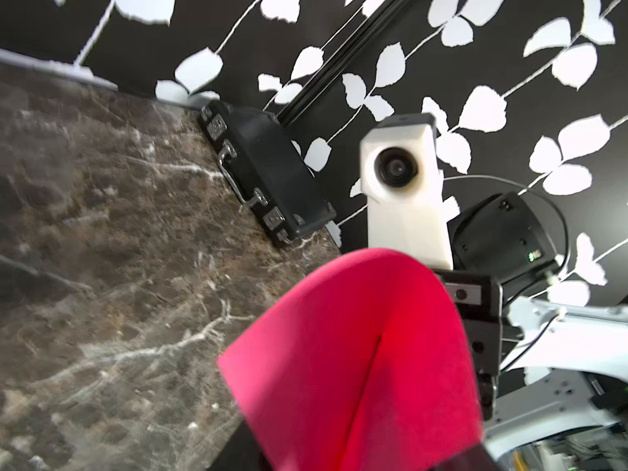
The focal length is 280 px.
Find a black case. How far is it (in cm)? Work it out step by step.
Location: (260, 163)
Edge pixels: (221, 101), (305, 234)
Size in the image = √((305 - 221)² + (234 - 101)²) = 157 px
Physical size ≈ 28.6 cm
Distance from the camera = focal length × physical size / size in the image = 280 × 28.6 / 157 = 51.0 cm
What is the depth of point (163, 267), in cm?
35.2
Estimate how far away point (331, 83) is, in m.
0.78
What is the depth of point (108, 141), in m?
0.38
